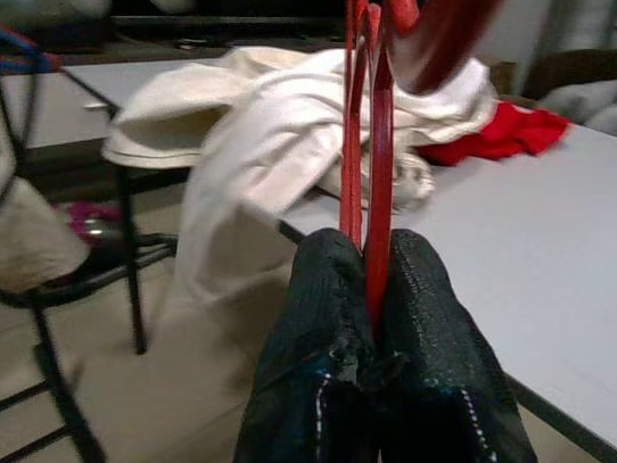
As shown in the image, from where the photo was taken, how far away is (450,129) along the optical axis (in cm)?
55.0

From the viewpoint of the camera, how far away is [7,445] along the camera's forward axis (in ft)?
3.039

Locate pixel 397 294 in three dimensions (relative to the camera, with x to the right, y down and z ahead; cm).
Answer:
(1.4, 0.9, 7.0)

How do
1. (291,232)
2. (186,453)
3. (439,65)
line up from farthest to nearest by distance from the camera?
(186,453), (291,232), (439,65)

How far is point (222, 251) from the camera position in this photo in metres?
0.499

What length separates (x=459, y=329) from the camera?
0.064 metres

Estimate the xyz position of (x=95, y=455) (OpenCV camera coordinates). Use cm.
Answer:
(-39.5, 41.6, 89.4)

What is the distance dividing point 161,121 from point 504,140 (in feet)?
1.527

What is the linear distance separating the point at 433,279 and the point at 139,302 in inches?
43.63

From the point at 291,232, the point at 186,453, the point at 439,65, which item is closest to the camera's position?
the point at 439,65

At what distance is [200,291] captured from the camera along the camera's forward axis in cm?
52.6

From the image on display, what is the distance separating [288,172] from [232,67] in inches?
7.33

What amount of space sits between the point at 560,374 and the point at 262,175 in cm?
30.3

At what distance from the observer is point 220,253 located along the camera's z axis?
0.500 m

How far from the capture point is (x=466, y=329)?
0.064 meters

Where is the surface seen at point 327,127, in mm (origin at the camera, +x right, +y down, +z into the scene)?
(19, -105, 467)

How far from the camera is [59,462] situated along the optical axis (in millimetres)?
915

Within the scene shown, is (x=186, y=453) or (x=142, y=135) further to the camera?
(x=186, y=453)

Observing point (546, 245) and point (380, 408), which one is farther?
point (546, 245)

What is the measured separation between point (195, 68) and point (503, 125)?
446 mm

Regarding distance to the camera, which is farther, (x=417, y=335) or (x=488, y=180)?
(x=488, y=180)

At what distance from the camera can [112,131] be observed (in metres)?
0.491
